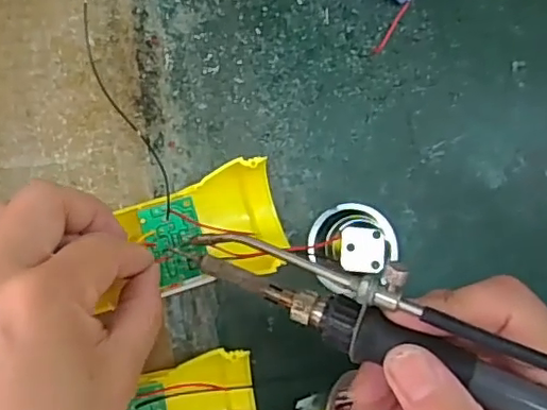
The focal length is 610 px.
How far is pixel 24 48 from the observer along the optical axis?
10.97 inches

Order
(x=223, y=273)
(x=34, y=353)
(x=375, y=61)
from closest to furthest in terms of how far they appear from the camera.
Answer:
(x=34, y=353)
(x=223, y=273)
(x=375, y=61)

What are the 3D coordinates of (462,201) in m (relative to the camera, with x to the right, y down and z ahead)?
(0.094, -0.003, 0.318)

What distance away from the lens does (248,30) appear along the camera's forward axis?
11.99 inches

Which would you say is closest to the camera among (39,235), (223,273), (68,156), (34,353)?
(34,353)

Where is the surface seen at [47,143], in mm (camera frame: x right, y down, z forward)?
(-108, -29, 280)

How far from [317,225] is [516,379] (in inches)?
4.53

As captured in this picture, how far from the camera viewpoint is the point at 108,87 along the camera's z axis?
0.286 metres

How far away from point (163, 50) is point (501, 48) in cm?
17.5

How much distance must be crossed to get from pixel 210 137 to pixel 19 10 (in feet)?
0.371

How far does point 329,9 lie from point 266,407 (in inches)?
7.86

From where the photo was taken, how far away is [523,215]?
1.055 ft

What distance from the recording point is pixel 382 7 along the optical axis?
1.032 feet

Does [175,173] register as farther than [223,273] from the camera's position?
Yes

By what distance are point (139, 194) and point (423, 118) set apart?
0.148 m

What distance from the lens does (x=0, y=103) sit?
0.905 ft

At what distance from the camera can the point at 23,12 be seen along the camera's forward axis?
0.279 m

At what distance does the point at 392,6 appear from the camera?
1.030 feet

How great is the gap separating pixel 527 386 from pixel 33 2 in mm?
263

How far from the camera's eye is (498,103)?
12.68 inches

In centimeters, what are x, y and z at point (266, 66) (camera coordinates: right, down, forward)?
(-0.4, -7.1, 30.6)

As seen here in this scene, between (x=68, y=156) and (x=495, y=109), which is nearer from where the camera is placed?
(x=68, y=156)

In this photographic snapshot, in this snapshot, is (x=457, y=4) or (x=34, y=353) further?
(x=457, y=4)
